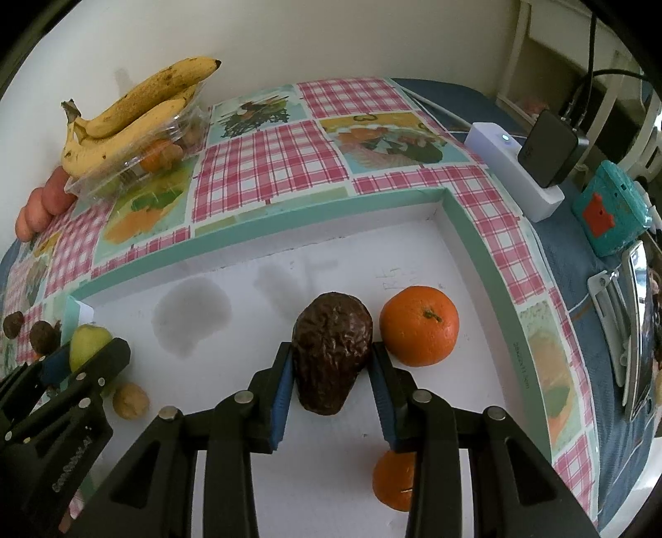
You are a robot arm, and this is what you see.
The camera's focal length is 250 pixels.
The Euclidean distance from the wrinkled dark brown avocado located at 332,335 to the mandarin located at 419,322 measures 3.8 cm.
The distance from the camera to the mandarin located at 419,322 is 10.3 cm.
A grasp on the wrinkled dark brown avocado located at 332,335 requires a jaw opening of about 3.3 cm.
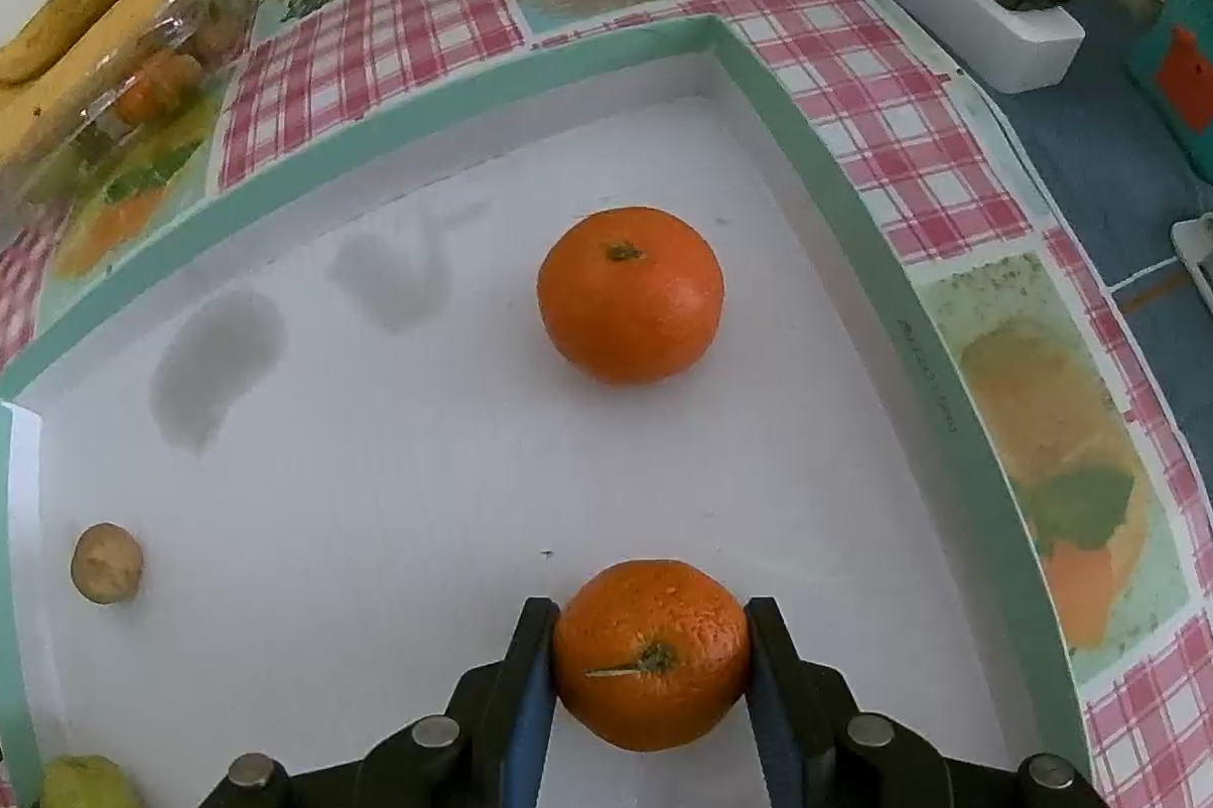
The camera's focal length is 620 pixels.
The Euclidean distance from the white tray located at 347,536 to the orange located at 649,645 measures 8.5 cm.
The distance from the camera to the orange located at 649,645 is 9.9 cm.
A grasp on the orange located at 649,645 requires a jaw opening of about 3.4 cm.
